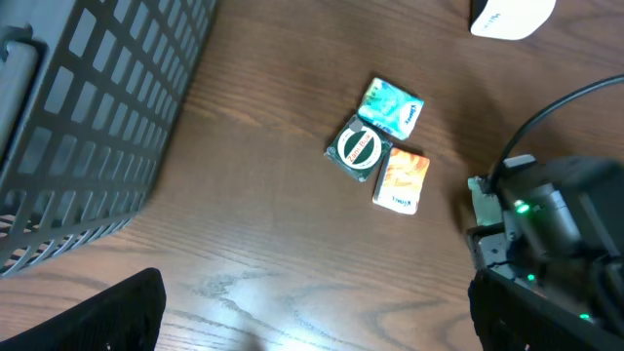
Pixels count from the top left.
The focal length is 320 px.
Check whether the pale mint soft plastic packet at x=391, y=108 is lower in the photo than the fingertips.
No.
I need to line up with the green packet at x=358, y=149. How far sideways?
It comes to 5.5 cm right.
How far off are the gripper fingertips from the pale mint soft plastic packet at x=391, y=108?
About 34.2 cm.
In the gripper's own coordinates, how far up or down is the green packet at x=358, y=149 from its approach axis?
It's 7.4 cm down.
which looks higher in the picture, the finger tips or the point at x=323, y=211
The point at x=323, y=211 is higher in the picture.
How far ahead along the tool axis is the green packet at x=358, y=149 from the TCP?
The green packet at x=358, y=149: 30.3 cm.
